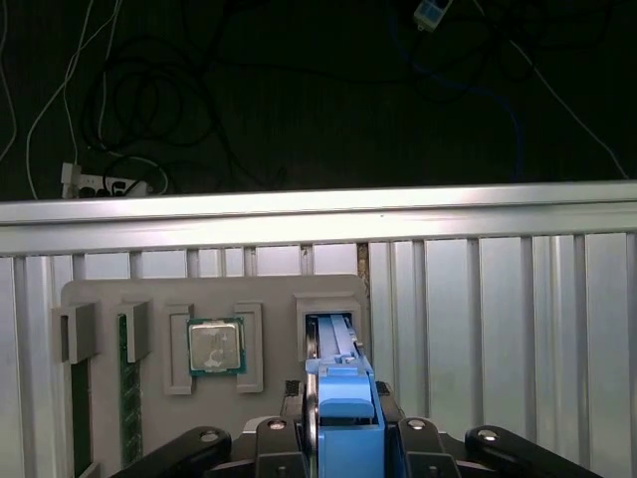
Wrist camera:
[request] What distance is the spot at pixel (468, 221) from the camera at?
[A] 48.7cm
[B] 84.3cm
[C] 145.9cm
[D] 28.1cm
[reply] D
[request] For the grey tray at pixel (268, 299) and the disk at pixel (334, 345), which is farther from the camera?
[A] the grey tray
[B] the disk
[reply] A
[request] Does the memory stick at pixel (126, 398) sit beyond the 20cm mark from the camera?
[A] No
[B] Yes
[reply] B
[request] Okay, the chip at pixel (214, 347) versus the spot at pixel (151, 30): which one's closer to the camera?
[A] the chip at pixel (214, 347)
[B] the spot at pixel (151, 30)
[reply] A
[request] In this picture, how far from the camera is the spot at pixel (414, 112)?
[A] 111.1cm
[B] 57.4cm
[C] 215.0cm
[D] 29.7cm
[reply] A
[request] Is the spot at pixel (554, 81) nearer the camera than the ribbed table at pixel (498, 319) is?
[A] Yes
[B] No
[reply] B
